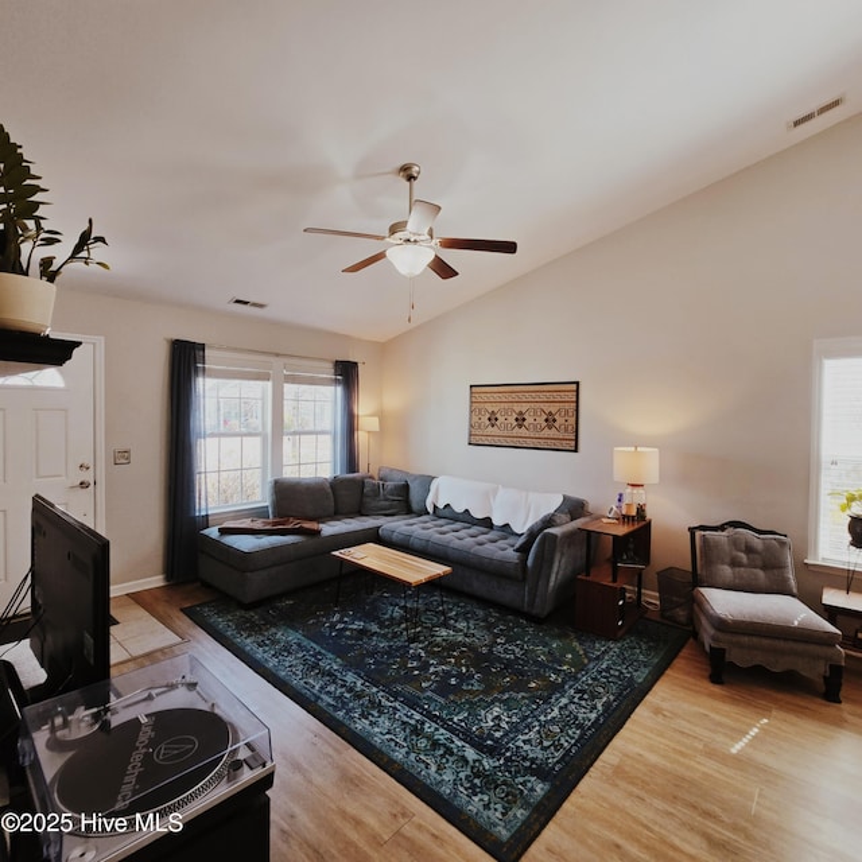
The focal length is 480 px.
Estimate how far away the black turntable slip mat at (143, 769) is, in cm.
81.8
